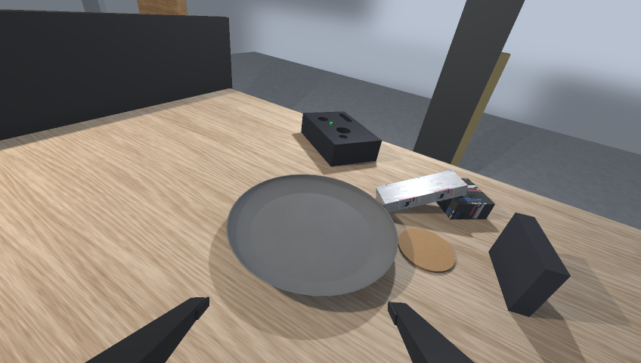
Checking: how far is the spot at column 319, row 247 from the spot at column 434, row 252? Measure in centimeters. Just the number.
18
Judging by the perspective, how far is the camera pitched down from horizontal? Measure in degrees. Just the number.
34
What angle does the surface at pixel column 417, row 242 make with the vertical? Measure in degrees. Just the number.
90
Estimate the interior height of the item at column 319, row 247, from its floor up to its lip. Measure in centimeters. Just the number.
2
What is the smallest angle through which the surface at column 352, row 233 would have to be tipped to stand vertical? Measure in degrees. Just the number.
90
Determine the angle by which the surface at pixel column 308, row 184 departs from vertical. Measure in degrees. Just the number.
60
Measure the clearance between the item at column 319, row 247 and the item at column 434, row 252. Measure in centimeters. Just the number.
2
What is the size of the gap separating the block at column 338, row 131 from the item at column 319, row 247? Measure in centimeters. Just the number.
8
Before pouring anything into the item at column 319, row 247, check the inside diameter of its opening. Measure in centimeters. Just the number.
24
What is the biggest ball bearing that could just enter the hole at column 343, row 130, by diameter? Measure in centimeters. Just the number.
3
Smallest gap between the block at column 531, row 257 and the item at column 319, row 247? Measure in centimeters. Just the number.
15
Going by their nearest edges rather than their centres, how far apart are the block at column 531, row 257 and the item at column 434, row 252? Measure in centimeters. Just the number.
6
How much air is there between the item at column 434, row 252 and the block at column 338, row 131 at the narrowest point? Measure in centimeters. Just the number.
21
